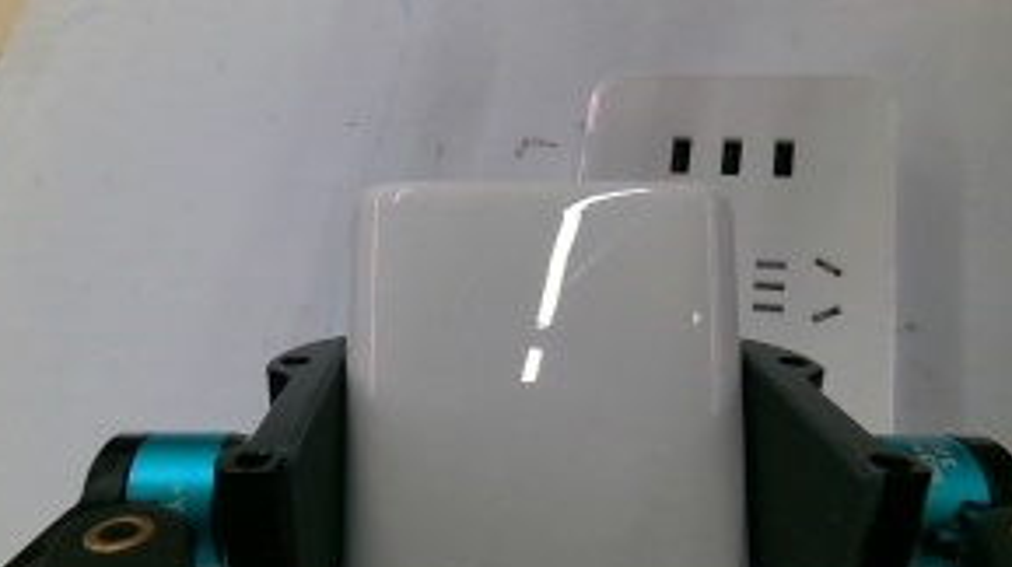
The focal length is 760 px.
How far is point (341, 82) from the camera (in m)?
0.298
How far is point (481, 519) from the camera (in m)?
0.078
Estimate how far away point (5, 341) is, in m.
0.289
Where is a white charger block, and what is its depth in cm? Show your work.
Pixel: (544, 488)
Endpoints: (348, 393), (737, 393)
Size in the image = 737 − 348 = 389 px
Actual size ≈ 4.2 cm
Depth = focal length × actual size / size in the image = 760 × 4.2 / 389 = 8.2 cm
